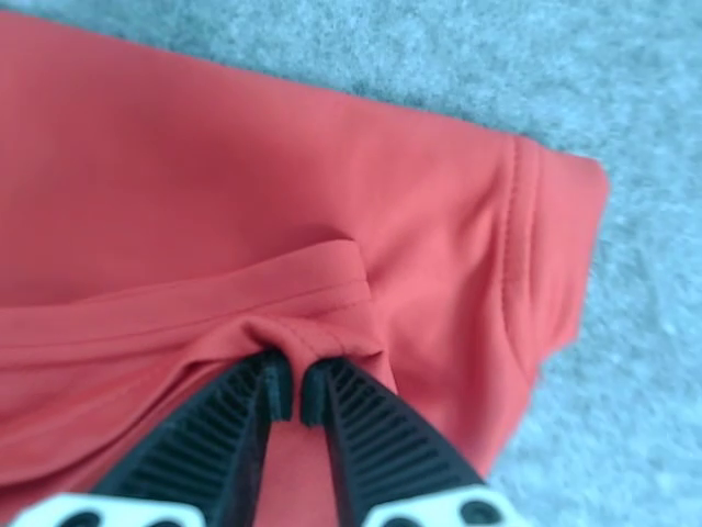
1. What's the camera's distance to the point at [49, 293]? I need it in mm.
139 mm.
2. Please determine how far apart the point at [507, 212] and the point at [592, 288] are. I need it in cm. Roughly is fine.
5 cm.
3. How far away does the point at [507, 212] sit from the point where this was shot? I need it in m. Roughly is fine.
0.13 m.
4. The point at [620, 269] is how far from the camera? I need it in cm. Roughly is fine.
16 cm.
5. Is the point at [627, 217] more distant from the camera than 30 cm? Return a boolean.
False
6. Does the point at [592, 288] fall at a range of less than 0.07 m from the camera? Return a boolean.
False
